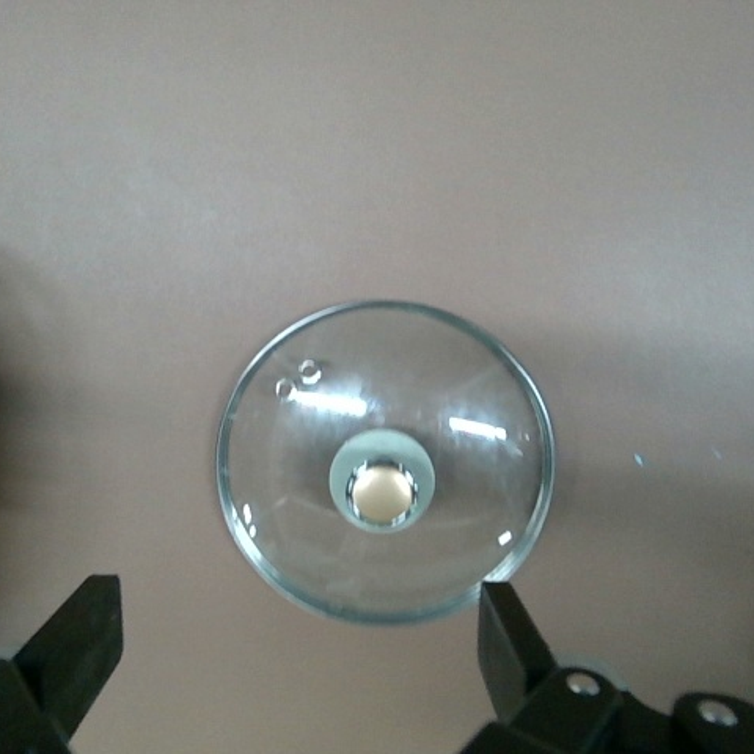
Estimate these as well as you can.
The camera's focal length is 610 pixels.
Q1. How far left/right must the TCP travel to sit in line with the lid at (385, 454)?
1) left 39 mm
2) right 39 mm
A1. 2)

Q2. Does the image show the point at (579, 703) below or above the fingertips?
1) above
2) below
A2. 2)

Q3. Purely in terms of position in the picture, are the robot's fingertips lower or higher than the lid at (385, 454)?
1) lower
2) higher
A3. 1)

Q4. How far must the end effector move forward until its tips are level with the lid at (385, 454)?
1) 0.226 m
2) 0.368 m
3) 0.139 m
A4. 1)

